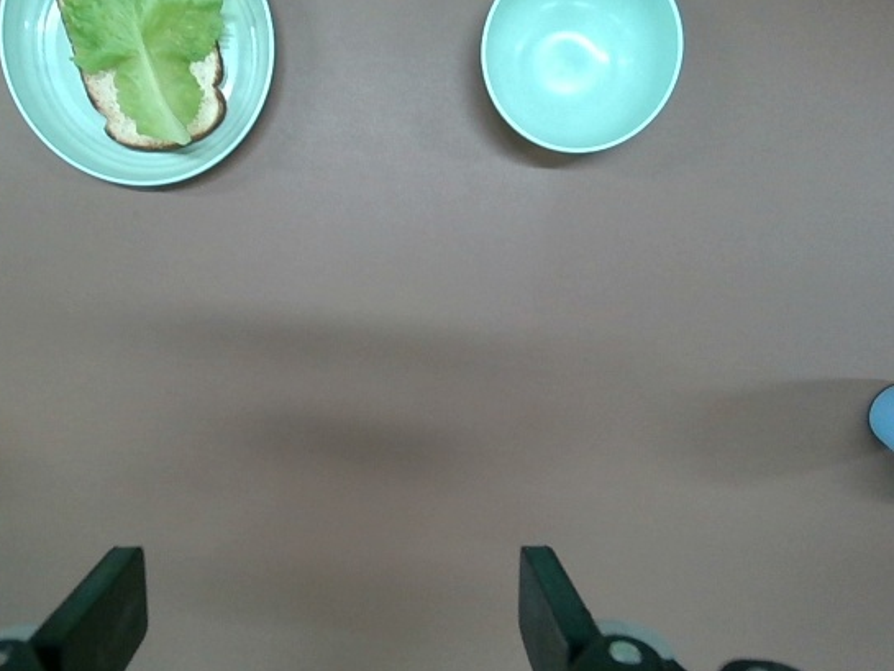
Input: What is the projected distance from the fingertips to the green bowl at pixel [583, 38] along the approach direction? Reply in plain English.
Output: The fingertips would come level with the green bowl at pixel [583, 38] after a forward move of 32.1 centimeters.
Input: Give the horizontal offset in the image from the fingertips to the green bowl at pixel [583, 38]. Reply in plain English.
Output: Measured left/right from the fingertips, the green bowl at pixel [583, 38] sits 16.3 centimeters to the right.
